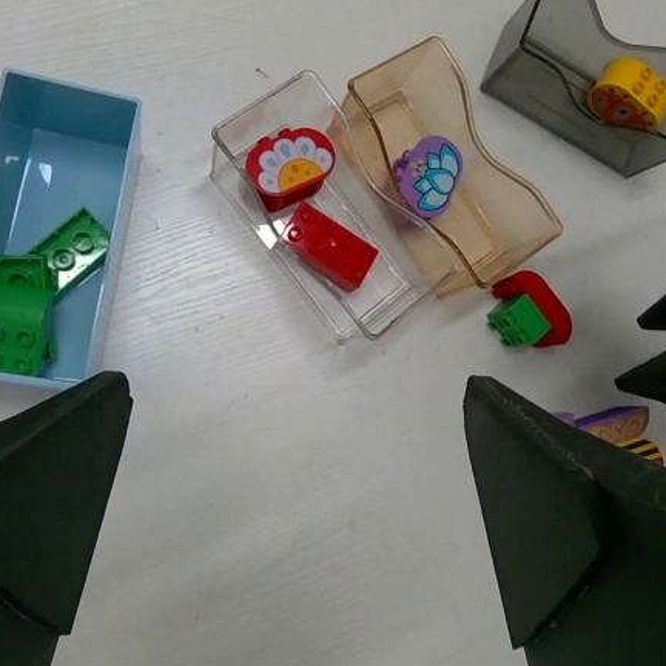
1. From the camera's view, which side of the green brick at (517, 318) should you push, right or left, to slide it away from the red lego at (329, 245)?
left
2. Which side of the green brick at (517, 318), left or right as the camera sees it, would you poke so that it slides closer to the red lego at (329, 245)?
right
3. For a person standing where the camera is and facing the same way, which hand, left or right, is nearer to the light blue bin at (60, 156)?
left
